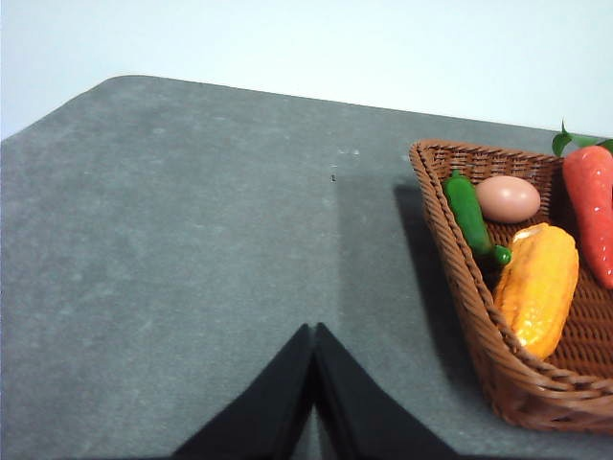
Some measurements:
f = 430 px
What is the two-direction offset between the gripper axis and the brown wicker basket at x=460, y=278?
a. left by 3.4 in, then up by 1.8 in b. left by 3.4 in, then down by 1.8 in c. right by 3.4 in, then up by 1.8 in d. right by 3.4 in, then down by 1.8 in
d. right by 3.4 in, then down by 1.8 in
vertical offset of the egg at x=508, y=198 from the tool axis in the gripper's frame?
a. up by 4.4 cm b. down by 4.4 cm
b. down by 4.4 cm
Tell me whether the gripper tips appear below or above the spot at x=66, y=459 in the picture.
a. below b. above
b. above
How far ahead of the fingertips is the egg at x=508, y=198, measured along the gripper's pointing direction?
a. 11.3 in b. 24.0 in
a. 11.3 in
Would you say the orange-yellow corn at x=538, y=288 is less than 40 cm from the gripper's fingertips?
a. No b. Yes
b. Yes
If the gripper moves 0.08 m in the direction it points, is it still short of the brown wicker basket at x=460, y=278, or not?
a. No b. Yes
b. Yes
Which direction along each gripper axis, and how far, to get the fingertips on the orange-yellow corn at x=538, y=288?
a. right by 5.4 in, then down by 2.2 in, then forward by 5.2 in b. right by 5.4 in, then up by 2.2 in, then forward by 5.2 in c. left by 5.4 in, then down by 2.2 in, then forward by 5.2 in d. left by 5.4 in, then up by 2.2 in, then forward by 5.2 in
a. right by 5.4 in, then down by 2.2 in, then forward by 5.2 in
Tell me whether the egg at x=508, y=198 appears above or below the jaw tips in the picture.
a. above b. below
a. above
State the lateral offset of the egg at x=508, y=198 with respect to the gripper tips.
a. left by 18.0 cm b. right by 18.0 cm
b. right by 18.0 cm
